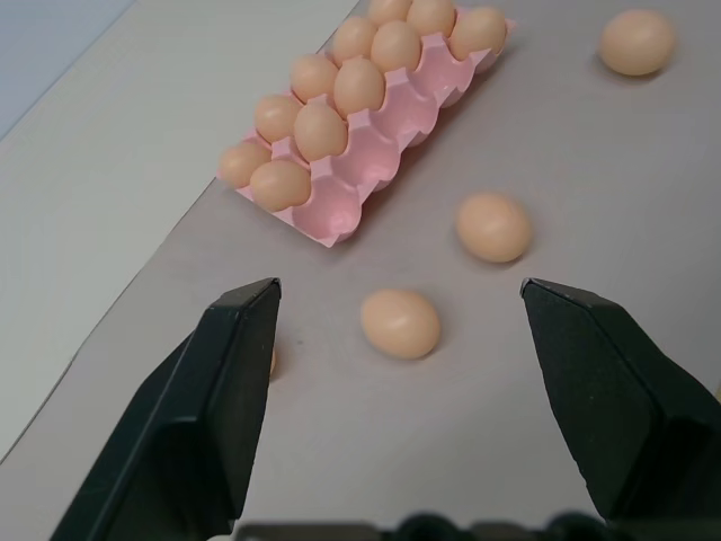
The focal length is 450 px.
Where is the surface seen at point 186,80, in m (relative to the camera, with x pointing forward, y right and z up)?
(0.483, -0.193, 0.215)

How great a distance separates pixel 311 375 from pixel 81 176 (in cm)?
36.6

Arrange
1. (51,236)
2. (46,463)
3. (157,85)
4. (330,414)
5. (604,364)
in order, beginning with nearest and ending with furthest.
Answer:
(604,364), (330,414), (46,463), (51,236), (157,85)

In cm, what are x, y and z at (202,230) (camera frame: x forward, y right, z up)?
(36.6, -13.2, 3.7)

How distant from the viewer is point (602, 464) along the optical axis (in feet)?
0.239

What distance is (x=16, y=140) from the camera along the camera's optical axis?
54.9 cm

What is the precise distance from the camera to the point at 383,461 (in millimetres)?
239

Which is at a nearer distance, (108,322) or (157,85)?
(108,322)

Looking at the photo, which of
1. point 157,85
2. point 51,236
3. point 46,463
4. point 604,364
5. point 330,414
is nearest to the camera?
point 604,364

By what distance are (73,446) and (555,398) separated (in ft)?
1.125

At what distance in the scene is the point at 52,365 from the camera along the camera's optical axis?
0.351 m

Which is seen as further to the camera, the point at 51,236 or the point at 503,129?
the point at 51,236

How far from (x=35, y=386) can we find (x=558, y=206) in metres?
0.410

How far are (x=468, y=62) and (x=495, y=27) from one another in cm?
3.2

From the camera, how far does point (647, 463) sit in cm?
6.3

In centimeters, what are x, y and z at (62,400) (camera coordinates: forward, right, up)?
(33.2, -22.7, -9.6)

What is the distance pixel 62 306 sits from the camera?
1.244 ft

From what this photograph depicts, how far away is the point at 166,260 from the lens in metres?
0.363

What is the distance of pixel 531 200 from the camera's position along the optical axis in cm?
28.2

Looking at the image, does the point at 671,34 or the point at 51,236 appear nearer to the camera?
the point at 671,34

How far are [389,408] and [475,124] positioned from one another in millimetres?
214

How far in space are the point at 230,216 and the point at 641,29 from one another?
0.320m

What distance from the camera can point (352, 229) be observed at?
0.299 metres
